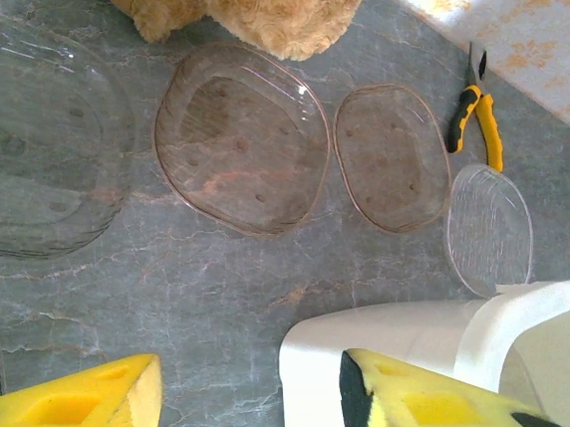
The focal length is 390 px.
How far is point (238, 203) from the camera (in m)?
0.309
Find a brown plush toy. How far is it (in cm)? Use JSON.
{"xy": [289, 21], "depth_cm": 22.0}
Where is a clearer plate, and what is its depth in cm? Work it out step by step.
Location: (241, 139)
Edges: (163, 99), (322, 178)
Size in the image = √((322 - 163)² + (178 - 99)²) = 178 px
Actual size ≈ 15.0 cm
Depth = focal length × actual size / size in the image = 390 × 15.0 / 178 = 32.9 cm
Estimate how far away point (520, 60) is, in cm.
48.5
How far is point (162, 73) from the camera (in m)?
0.295
